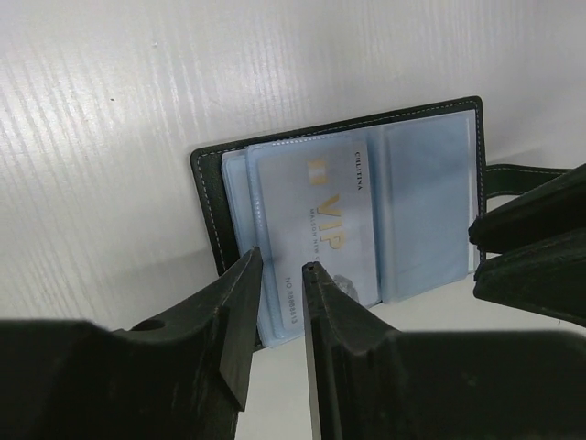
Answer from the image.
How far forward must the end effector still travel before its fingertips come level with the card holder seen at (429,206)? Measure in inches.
Roughly 2.0 inches.
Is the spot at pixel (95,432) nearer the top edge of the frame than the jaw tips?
No.
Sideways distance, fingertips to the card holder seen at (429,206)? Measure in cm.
Right 8.0 centimeters.
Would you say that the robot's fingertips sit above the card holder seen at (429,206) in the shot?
No.
